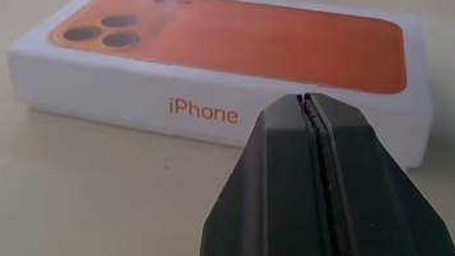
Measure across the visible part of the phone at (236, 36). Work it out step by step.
Real span ≈ 15.2 cm
Edge pixels: (76, 14), (404, 60)
Span in the image = √((404 − 76)² + (60 − 14)²) = 331 px
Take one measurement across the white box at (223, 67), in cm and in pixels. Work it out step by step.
Real span ≈ 17.1 cm
Edge pixels: (18, 41), (430, 95)
Span in the image = √((430 − 18)² + (95 − 41)²) = 416 px
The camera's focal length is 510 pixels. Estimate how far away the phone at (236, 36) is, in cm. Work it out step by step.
Depth = focal length × real span / span in the image = 510 × 15.2 / 331 = 23.4 cm
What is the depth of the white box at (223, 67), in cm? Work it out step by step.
Depth = focal length × real span / span in the image = 510 × 17.1 / 416 = 21.0 cm
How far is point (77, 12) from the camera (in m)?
0.24
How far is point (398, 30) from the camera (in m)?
0.25
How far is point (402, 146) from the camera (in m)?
0.20
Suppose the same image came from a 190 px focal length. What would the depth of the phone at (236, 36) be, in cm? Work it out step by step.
Depth = focal length × real span / span in the image = 190 × 15.2 / 331 = 8.7 cm
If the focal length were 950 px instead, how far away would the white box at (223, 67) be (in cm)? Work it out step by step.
Depth = focal length × real span / span in the image = 950 × 17.1 / 416 = 39.1 cm
